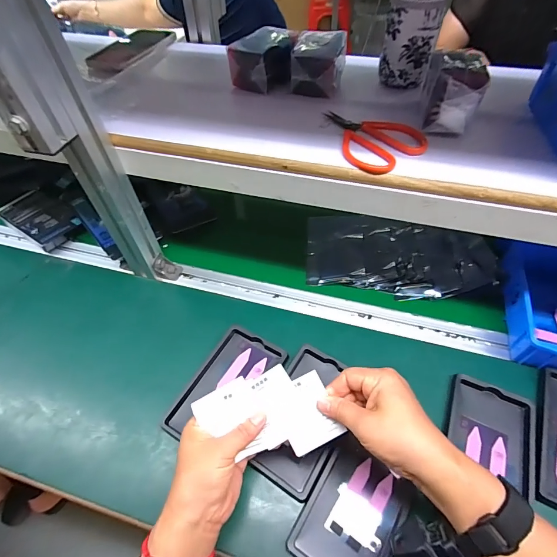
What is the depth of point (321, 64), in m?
0.437
